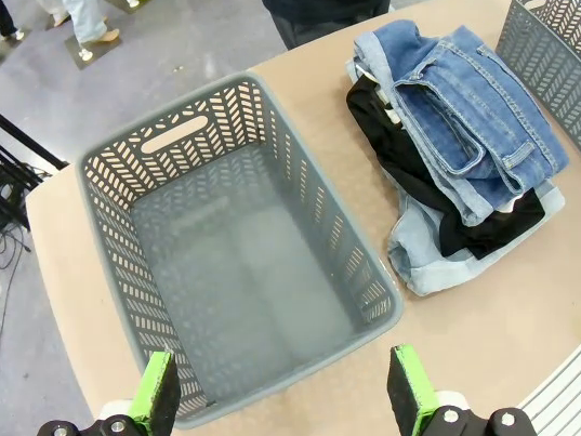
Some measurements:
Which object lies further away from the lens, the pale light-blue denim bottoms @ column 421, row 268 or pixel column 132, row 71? pixel column 132, row 71
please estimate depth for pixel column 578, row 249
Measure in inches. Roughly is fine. 17
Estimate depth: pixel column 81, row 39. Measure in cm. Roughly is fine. 172
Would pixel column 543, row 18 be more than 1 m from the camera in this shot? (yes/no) No
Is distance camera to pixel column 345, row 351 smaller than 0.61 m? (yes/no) Yes
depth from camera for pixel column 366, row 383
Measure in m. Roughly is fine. 0.40
